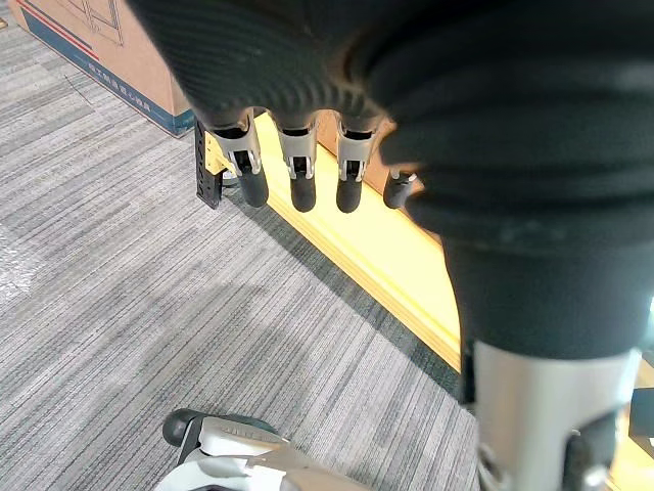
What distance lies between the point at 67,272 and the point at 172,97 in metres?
0.452

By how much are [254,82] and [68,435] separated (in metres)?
0.657

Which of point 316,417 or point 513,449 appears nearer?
point 513,449

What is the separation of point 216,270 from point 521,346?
2.068ft

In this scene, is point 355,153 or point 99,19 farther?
point 99,19

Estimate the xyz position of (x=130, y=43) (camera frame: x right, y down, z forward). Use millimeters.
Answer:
(-465, -480, 686)

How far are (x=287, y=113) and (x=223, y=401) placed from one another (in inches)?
22.76

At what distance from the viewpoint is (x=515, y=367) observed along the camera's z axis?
0.220 feet

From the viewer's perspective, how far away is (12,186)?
1.905 feet

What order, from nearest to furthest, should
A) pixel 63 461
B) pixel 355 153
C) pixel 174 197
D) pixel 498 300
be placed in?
pixel 498 300
pixel 355 153
pixel 63 461
pixel 174 197

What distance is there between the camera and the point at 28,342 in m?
0.504

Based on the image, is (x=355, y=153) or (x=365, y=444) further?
(x=365, y=444)

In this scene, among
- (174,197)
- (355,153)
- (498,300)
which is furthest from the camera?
(174,197)

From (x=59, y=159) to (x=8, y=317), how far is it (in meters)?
0.324

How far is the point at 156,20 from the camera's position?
0.063 meters

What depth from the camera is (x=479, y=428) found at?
0.078m

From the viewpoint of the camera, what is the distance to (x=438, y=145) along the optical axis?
0.063 metres

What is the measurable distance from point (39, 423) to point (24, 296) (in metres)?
0.212

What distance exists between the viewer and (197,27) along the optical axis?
65mm

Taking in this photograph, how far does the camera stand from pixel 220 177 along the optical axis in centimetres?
66.6

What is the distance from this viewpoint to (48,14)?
2.410 ft

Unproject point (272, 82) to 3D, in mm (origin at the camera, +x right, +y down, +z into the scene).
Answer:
(-17, -46, 82)

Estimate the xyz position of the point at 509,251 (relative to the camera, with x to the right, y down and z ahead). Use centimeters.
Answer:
(3.4, -0.1, 6.1)
